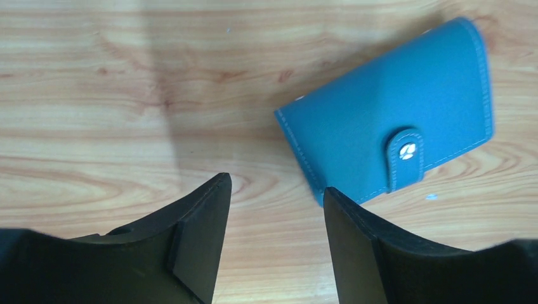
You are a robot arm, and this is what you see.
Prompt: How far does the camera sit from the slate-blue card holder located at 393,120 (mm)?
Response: 139 mm.

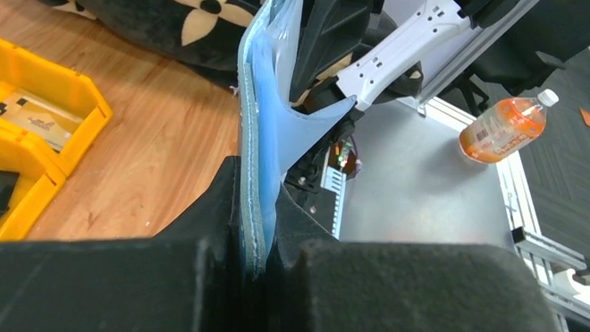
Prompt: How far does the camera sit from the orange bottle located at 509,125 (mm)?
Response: 776 mm.

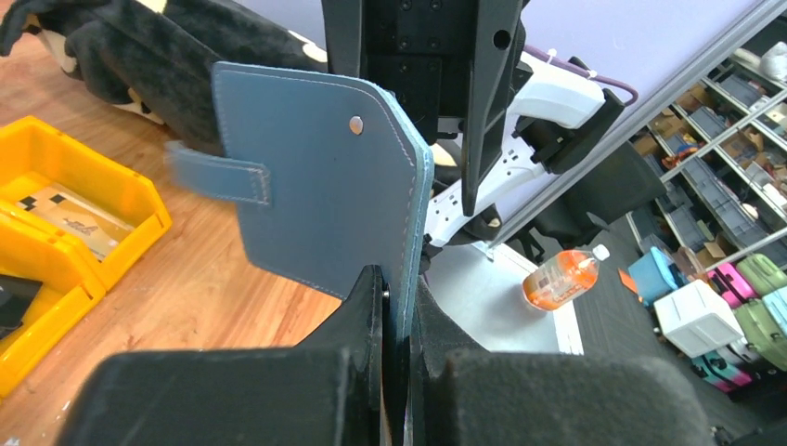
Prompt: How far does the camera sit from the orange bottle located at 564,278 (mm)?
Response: 872 mm.

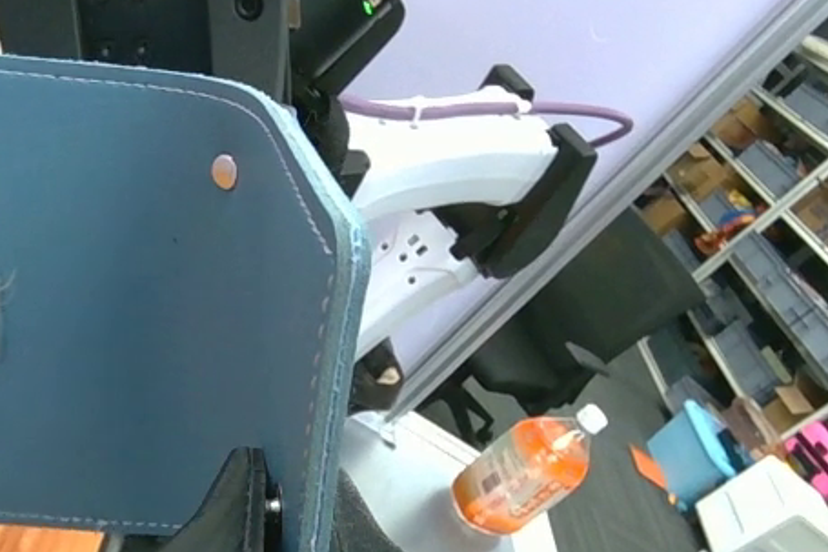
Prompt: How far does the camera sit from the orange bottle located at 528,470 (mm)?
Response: 906 mm.

